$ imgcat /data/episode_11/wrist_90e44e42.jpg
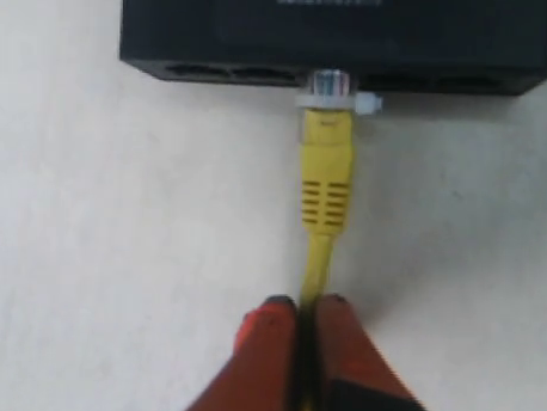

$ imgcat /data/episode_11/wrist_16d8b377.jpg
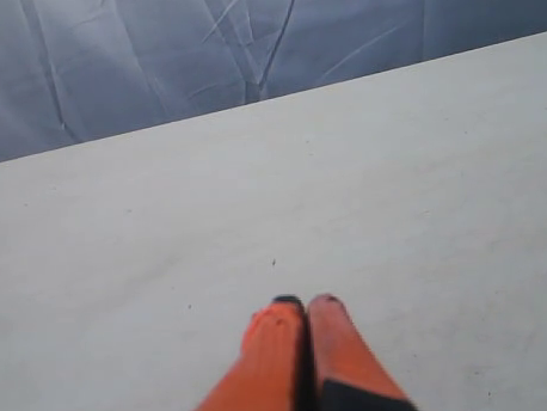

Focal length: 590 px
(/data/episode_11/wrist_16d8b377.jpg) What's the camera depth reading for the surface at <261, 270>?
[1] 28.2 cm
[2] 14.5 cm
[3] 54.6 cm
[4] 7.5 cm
[3] 54.6 cm
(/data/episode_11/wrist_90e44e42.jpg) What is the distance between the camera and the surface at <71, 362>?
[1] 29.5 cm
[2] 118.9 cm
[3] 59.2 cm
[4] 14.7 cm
[4] 14.7 cm
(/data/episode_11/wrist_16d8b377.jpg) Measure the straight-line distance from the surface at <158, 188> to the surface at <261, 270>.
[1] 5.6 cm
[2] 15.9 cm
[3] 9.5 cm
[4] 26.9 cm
[2] 15.9 cm
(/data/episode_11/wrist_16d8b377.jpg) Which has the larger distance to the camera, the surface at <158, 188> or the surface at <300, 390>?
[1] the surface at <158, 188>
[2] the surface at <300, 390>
[1] the surface at <158, 188>
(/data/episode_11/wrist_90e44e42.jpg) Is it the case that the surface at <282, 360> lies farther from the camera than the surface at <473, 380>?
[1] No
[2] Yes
[1] No
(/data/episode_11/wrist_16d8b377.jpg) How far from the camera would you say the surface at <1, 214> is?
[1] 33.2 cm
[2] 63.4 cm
[2] 63.4 cm
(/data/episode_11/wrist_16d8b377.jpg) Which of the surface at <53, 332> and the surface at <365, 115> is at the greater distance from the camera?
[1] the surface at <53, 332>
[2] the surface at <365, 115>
[2] the surface at <365, 115>
